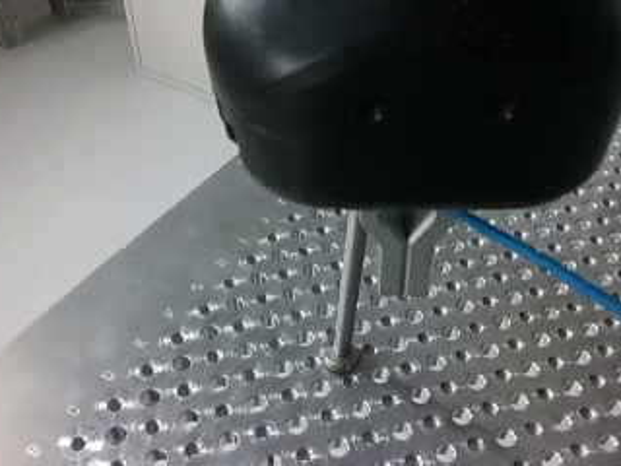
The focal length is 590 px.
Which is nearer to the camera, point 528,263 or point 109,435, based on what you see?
point 109,435

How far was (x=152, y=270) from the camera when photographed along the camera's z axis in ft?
1.022

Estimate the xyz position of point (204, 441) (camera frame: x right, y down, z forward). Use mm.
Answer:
(-43, 86, 245)

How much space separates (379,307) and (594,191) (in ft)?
0.605

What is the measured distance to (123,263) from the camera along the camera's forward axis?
314 millimetres

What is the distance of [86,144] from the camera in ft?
5.073

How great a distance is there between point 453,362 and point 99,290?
6.94 inches

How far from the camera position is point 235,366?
0.890ft

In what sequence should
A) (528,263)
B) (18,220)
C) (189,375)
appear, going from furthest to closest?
(18,220), (528,263), (189,375)

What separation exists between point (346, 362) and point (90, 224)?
3.887ft

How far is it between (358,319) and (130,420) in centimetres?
11.2

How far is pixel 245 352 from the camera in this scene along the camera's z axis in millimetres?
279

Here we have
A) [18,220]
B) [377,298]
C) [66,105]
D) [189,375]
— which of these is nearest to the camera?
[189,375]

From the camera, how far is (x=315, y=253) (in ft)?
1.068

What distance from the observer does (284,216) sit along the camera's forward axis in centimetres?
34.7

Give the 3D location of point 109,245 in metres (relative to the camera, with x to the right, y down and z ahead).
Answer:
(-0.426, 0.027, 1.299)

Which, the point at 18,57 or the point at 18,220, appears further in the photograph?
the point at 18,57

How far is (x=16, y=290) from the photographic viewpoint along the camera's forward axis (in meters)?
1.200

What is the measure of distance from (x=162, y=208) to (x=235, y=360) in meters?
1.165

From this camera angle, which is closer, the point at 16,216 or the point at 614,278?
the point at 614,278

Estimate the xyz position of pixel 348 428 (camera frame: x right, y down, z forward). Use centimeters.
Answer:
(1.6, 8.3, 25.0)

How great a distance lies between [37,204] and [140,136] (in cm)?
32.4

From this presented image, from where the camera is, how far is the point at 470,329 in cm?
29.5
